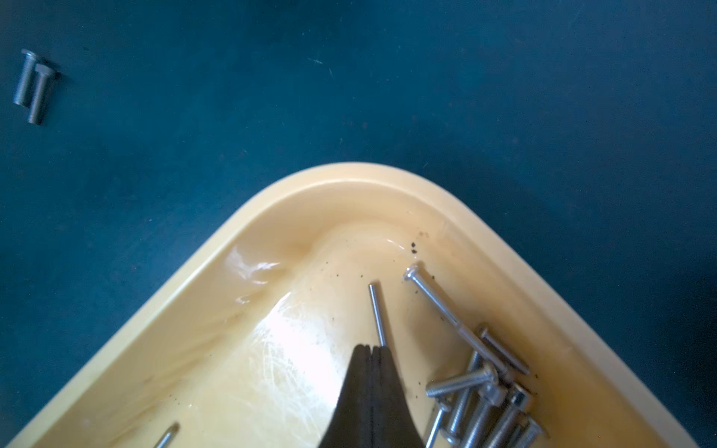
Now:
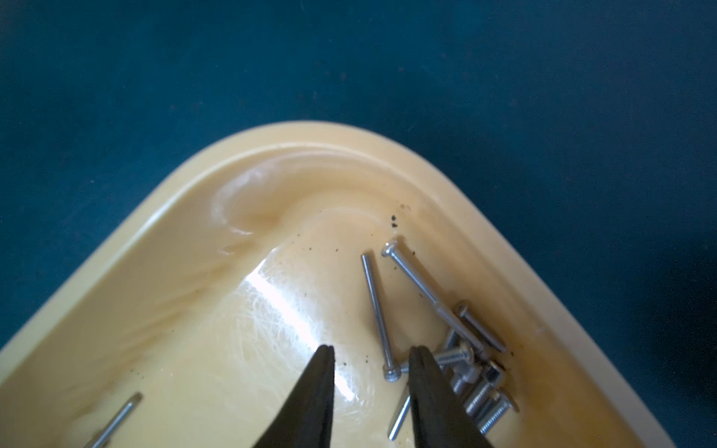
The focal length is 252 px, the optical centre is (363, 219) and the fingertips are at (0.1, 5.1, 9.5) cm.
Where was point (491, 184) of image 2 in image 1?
[501, 212]
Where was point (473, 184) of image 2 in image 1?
[484, 212]
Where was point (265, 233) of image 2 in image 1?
[298, 261]
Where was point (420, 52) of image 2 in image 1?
[430, 102]
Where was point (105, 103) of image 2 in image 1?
[166, 155]
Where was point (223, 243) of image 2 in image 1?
[261, 271]
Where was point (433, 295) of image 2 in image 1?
[454, 317]
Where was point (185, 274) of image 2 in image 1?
[226, 301]
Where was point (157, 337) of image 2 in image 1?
[196, 361]
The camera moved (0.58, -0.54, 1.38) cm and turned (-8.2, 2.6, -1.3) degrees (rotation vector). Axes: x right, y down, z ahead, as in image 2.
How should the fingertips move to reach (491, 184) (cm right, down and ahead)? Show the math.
Same point in image 1: (501, 212)
Lens distortion: small
Without the rotation = (501, 212) rotated by (8.2, -2.6, 1.3) degrees = (489, 179)
Parallax in y = 179 − 184 = -5 px, too small to triangulate
Depth by eye ≈ 12.4 cm
Right of the camera = (x − centre x) × depth ÷ focal length = (491 − 363) × 12.4 ÷ 252 = 6.3 cm
Down from the camera = (y − centre y) × depth ÷ focal length = (184 − 219) × 12.4 ÷ 252 = -1.7 cm
From the fingertips = (right, down, depth) − fingertips = (6.3, -1.7, 12.4) − (0.1, 5.1, 9.5) = (6.2, -6.8, 2.9) cm
If I closed now, would that point be between the fingertips? no
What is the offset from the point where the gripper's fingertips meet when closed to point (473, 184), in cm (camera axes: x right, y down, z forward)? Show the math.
Same point in image 1: (484, 212)
Lens distortion: small
Without the rotation = (484, 212) rotated by (8.2, -2.6, 1.3) degrees = (472, 179)
Parallax in y = 179 − 184 = -5 px, too small to triangulate
Depth by eye ≈ 12.4 cm
Right of the camera = (x − centre x) × depth ÷ focal length = (473 − 363) × 12.4 ÷ 252 = 5.4 cm
Down from the camera = (y − centre y) × depth ÷ focal length = (184 − 219) × 12.4 ÷ 252 = -1.7 cm
From the fingertips = (right, down, depth) − fingertips = (5.4, -1.7, 12.4) − (0.1, 5.1, 9.5) = (5.3, -6.8, 2.9) cm
If I closed now, would that point be between the fingertips? no
